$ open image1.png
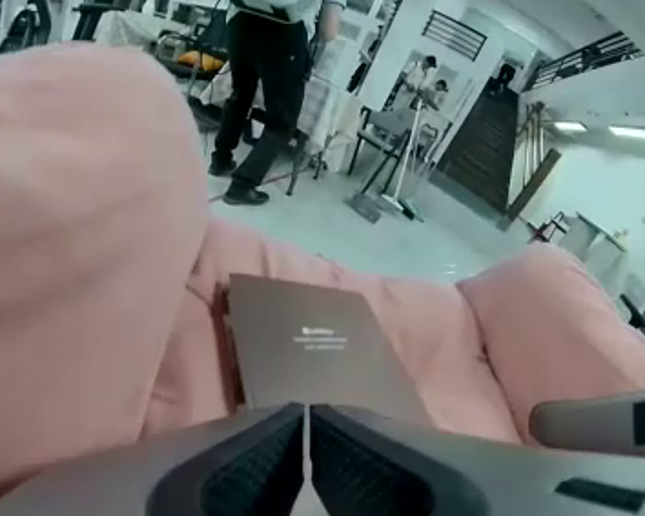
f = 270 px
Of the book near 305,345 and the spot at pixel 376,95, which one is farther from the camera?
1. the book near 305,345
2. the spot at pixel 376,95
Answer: 2
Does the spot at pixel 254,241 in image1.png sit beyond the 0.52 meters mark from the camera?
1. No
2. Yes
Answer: 1
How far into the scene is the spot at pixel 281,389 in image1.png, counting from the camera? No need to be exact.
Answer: 0.2 meters
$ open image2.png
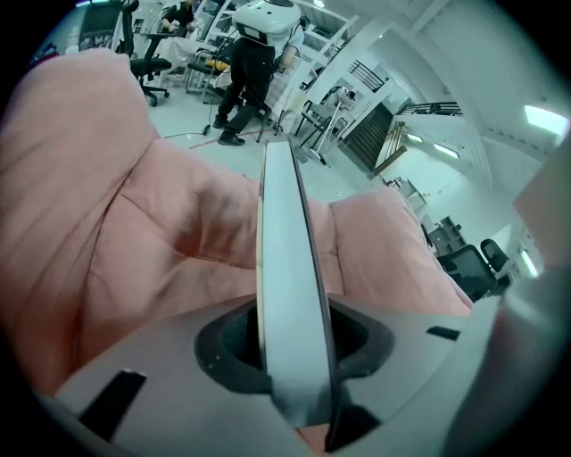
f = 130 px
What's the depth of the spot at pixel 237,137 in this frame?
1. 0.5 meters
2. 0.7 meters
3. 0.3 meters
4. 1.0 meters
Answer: 4
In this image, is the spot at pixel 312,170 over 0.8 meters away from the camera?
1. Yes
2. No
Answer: 1
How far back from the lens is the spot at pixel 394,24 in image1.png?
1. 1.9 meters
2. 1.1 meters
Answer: 1
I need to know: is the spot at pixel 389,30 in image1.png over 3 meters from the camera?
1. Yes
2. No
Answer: 2
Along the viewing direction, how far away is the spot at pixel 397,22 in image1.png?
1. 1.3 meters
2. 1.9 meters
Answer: 2
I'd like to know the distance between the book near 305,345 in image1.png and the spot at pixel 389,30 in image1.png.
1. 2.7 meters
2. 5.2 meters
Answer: 1
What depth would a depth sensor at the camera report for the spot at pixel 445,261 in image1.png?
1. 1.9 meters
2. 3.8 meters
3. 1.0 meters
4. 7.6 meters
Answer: 1
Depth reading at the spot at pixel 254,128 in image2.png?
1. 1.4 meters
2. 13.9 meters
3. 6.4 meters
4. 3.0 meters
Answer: 1
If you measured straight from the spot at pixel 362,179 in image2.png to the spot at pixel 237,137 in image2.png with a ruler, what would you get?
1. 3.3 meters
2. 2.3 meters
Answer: 2
